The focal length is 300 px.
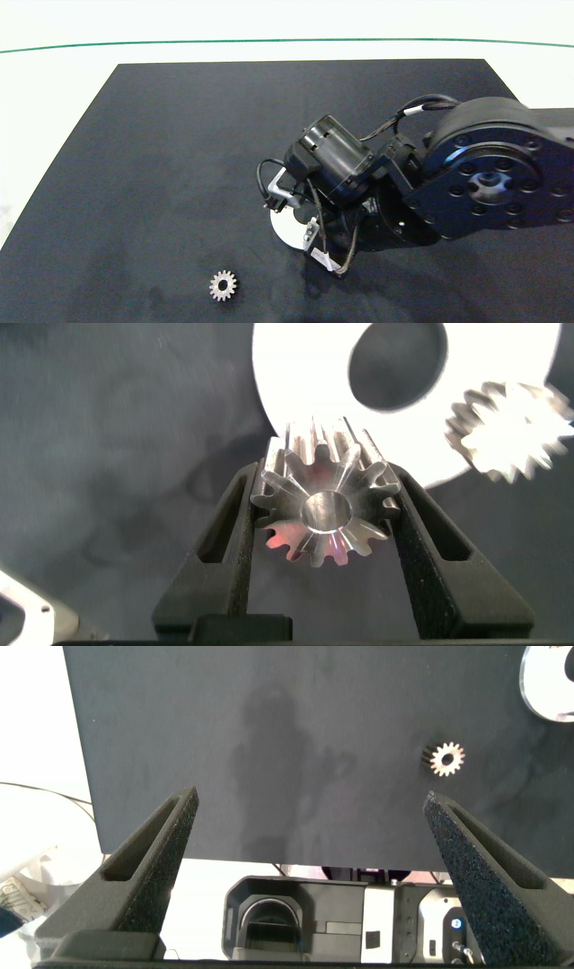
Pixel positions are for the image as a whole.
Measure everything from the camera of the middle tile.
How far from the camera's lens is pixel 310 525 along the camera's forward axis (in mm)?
101

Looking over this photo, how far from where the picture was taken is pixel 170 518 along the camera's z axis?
19.3 cm

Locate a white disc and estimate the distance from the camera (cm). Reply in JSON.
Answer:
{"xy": [307, 376], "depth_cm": 14.8}

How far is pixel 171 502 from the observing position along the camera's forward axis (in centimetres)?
18.7

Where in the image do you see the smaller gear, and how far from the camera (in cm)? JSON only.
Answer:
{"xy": [322, 508], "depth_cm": 9.9}

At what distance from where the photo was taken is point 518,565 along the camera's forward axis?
20.4 centimetres

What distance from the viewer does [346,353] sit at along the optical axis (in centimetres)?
14.3

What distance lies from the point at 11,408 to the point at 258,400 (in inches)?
5.27

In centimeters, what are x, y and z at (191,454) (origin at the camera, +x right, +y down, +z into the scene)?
(-5.5, -1.7, 17.2)

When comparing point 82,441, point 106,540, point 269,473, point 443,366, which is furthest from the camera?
point 106,540

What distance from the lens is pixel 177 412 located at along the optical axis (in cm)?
16.0

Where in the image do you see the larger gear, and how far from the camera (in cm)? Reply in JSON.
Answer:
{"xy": [509, 423], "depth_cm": 11.7}

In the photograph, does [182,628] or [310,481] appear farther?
[310,481]

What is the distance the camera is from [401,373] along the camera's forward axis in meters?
0.148

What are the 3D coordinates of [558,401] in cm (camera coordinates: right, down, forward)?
(10.9, -3.3, 11.6)

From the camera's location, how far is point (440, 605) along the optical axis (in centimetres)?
7.0

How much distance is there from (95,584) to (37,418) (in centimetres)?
12.5

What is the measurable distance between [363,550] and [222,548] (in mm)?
50

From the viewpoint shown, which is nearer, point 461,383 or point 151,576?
point 461,383

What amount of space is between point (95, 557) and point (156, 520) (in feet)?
0.198
